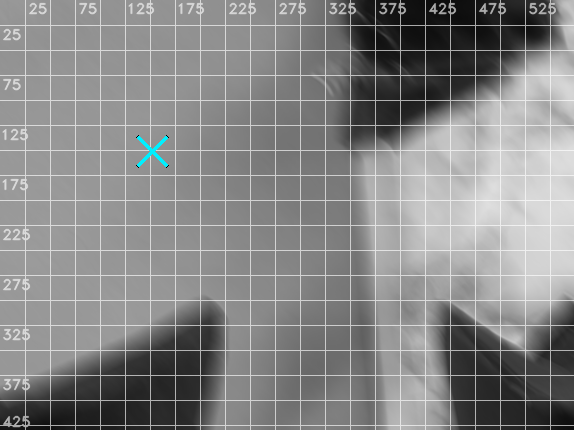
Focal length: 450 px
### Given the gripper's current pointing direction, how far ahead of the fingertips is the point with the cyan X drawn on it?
0.128 m more.

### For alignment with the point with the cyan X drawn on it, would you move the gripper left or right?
It's left for the point with the cyan X drawn on it.

